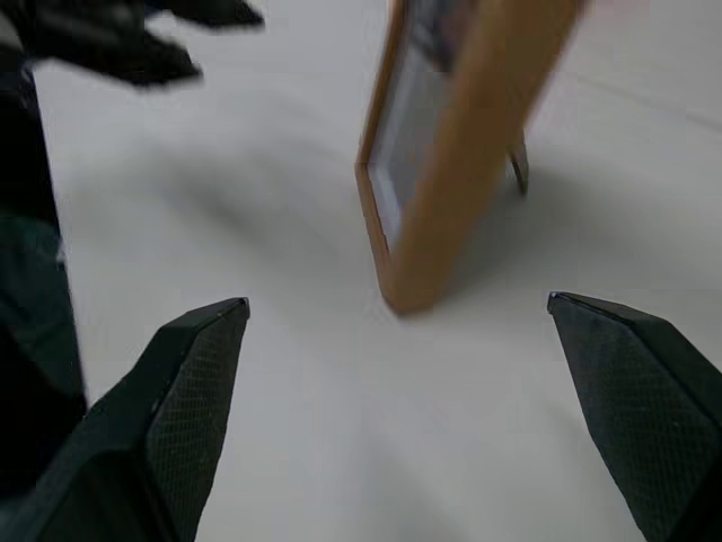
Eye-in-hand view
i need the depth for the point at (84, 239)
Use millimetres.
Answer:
276 mm
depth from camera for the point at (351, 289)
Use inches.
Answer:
8.5 in
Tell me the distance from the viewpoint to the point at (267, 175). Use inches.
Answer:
11.2 in
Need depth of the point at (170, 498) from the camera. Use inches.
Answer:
2.4 in
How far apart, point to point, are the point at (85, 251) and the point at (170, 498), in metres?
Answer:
0.252 m
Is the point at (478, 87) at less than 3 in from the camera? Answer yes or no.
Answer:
no
